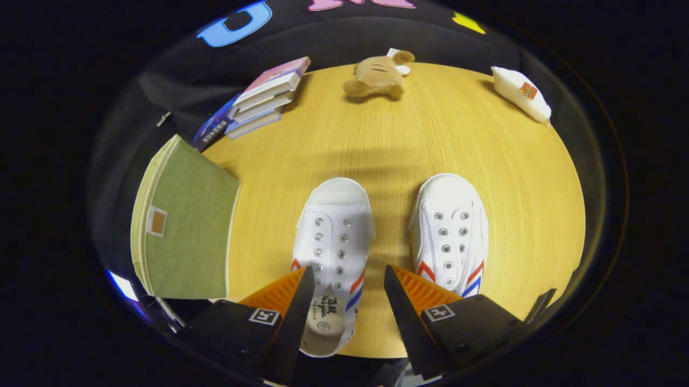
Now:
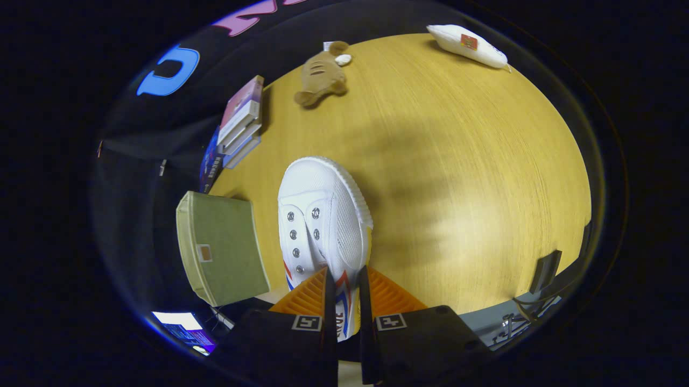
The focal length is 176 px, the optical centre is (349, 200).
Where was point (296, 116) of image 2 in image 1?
[334, 105]
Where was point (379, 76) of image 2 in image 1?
[435, 96]
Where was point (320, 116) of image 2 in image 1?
[363, 112]
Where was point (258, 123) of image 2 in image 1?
[289, 98]
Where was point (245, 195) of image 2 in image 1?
[236, 171]
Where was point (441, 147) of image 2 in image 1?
[487, 176]
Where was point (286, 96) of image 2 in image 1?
[327, 85]
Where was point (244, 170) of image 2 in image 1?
[247, 143]
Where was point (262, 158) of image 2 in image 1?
[275, 137]
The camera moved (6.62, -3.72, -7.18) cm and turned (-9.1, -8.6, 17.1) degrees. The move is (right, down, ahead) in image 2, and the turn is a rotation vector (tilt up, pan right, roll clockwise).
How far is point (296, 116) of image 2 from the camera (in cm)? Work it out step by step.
Match in image 1: (334, 105)
Lens distortion: too large to triangulate
Estimated depth: about 36.5 cm
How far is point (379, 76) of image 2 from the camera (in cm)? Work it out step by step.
Match in image 1: (435, 96)
Lens distortion: too large to triangulate
Estimated depth: about 27.7 cm
